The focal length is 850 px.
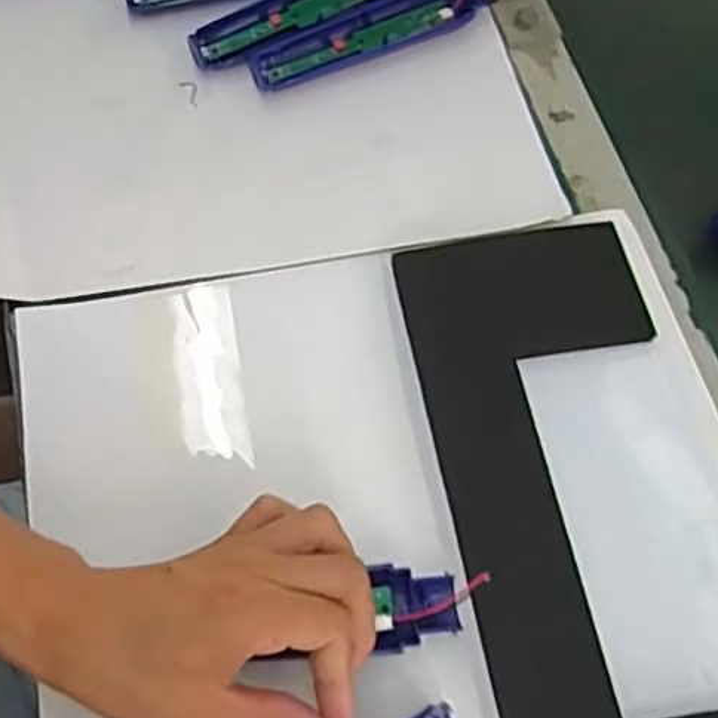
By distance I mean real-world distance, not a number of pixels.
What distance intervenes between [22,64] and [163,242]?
0.18m

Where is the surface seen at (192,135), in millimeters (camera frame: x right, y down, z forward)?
(-108, -145, 530)

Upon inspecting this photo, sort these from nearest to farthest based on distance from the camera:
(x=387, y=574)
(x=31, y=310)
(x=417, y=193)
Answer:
(x=387, y=574)
(x=31, y=310)
(x=417, y=193)

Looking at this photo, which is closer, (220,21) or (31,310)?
(31,310)

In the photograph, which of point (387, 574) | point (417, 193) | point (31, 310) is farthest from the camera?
point (417, 193)

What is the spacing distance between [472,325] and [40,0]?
14.81 inches

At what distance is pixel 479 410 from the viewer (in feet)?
1.57

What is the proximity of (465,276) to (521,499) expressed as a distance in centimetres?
12.9

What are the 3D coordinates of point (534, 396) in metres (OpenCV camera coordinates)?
(0.094, 0.019, 0.480)

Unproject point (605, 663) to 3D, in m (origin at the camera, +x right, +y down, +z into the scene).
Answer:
(0.113, 0.140, 0.429)

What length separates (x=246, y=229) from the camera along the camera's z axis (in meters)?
0.50

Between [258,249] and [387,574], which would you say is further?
[258,249]

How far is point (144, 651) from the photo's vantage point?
13.19 inches

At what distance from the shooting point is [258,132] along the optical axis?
1.760 ft

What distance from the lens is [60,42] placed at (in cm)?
54.4

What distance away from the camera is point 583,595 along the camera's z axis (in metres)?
0.44

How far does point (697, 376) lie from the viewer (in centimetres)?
49.2

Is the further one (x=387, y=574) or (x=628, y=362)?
(x=628, y=362)

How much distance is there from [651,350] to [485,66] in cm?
21.5

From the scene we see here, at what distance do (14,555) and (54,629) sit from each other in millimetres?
38

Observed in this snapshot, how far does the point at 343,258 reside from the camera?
0.50 meters

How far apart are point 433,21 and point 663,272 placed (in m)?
0.22

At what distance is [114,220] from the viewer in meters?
0.49
